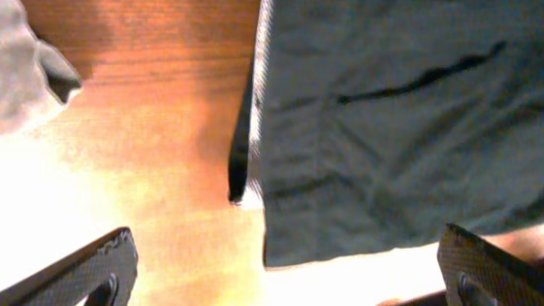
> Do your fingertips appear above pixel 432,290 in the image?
yes
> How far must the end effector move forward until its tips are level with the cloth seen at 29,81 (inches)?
3 inches
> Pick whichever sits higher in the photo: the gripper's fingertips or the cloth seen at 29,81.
the cloth seen at 29,81
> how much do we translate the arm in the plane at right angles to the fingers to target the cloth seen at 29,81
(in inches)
left by 5 inches; up by 1 inch
